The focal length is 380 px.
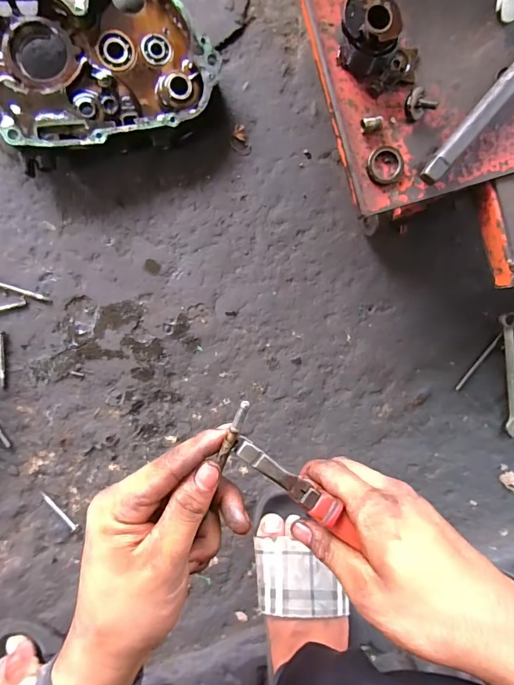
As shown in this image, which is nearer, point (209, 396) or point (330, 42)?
point (330, 42)

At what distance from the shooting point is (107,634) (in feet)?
0.645

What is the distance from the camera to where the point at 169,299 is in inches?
17.51

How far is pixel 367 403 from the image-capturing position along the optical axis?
0.479 m

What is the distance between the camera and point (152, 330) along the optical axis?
44.4cm

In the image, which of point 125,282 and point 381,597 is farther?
point 125,282

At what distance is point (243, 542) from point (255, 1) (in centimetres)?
63.8

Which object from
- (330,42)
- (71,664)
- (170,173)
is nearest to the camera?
(71,664)

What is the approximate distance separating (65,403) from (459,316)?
49.3 cm

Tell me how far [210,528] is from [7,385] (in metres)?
0.334

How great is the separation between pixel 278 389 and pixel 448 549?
10.58 inches

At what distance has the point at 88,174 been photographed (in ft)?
1.393

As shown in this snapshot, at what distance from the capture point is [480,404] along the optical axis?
0.489 metres

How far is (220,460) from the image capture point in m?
0.230

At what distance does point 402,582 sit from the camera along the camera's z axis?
20.5cm

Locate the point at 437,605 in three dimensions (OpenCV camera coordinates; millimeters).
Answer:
(94, 136, 199)

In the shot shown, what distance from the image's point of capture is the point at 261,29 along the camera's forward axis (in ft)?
1.416

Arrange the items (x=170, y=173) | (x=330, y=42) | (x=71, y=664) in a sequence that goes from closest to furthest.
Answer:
(x=71, y=664)
(x=330, y=42)
(x=170, y=173)

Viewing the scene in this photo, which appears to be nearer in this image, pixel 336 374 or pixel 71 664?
pixel 71 664

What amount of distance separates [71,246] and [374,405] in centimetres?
41.0

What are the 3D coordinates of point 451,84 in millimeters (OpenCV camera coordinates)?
(148, -196, 289)

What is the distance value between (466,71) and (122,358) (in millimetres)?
419

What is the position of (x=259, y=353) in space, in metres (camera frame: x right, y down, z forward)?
(0.003, 0.013, 0.462)
